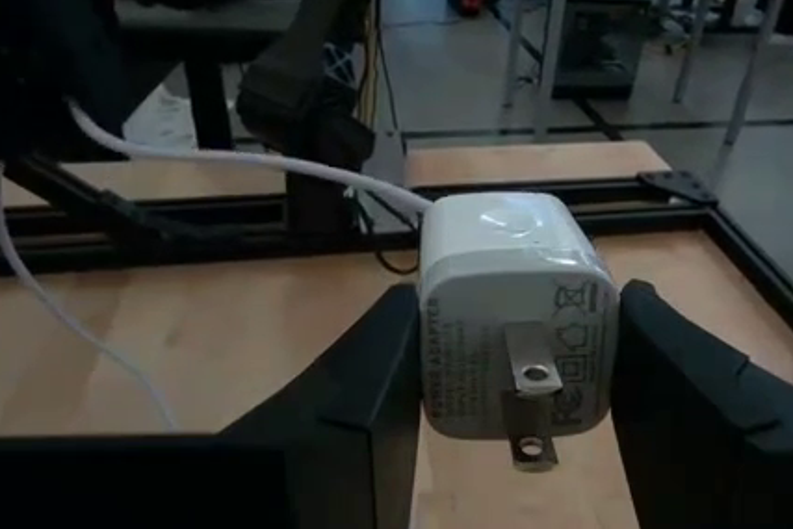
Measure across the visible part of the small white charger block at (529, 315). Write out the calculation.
True span ≈ 2.9 cm
Opposite edges: (422, 315), (617, 315)
Span in the image = 617 - 422 = 195 px
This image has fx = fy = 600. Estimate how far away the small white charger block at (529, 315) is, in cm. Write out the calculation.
Depth = focal length · true span / span in the image = 600 · 2.9 / 195 = 8.9 cm
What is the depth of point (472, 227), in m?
0.10
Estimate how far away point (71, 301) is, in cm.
45.1
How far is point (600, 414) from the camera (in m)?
0.10
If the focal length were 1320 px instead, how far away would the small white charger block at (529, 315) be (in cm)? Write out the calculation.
Depth = focal length · true span / span in the image = 1320 · 2.9 / 195 = 19.6 cm
